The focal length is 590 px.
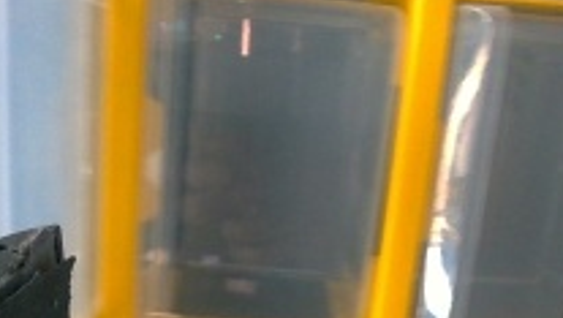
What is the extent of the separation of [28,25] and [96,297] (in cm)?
9.5

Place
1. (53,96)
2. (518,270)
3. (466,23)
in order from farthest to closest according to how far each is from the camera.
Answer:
(518,270), (466,23), (53,96)

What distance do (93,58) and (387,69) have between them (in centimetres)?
9.4

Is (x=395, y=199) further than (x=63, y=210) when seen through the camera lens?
Yes

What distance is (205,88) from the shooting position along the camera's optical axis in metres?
0.195

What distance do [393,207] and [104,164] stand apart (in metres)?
0.097

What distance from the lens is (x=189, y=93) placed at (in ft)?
0.639

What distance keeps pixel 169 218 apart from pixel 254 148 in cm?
3.7

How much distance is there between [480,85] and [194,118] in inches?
3.59

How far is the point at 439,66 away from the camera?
0.629 feet

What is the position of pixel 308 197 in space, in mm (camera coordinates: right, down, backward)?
(9, 13, -205)

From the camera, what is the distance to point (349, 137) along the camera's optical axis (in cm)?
20.2

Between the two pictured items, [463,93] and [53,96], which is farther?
[463,93]

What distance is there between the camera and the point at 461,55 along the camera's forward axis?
0.626 ft

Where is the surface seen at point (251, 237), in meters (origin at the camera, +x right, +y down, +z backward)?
(-0.011, 0.028, -0.205)

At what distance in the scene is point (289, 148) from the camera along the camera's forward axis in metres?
0.202

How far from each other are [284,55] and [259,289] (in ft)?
0.266

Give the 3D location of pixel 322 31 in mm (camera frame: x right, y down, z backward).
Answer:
(13, -41, -197)

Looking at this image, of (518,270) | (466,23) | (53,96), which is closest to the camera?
(53,96)

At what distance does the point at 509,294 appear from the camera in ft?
0.699

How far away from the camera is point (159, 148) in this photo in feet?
0.640

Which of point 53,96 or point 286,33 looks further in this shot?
point 286,33

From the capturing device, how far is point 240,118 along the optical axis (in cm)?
19.9
